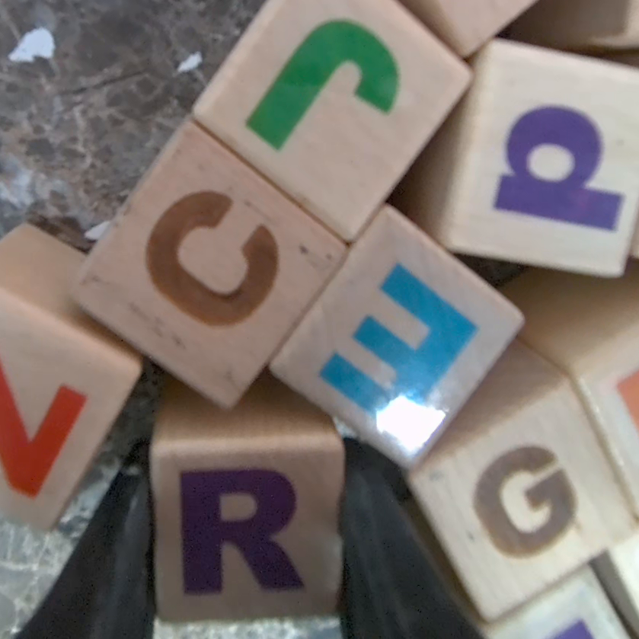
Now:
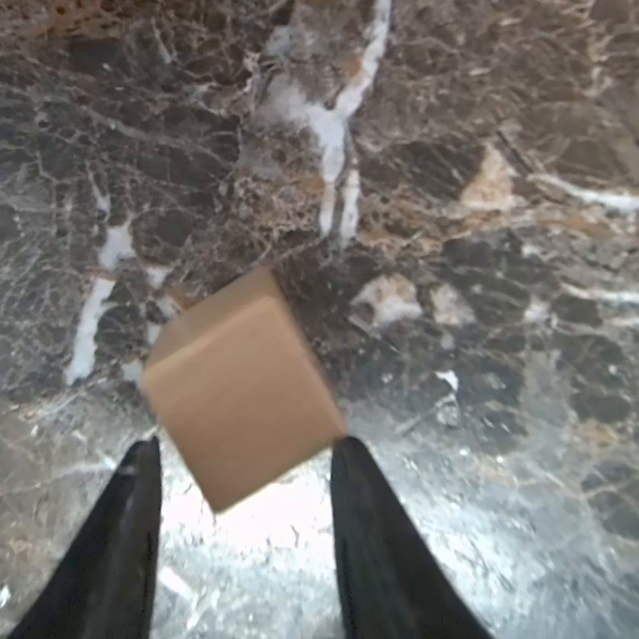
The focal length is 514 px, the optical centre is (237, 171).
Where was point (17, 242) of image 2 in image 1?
out of view
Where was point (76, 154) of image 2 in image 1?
out of view
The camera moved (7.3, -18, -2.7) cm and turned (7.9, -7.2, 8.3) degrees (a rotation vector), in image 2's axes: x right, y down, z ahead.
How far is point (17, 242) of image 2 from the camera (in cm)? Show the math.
Match in image 1: out of view, so can't triangulate
Estimated depth ~ 12.8 cm
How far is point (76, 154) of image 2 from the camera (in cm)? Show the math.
Match in image 1: out of view, so can't triangulate
Estimated depth ~ 12.7 cm
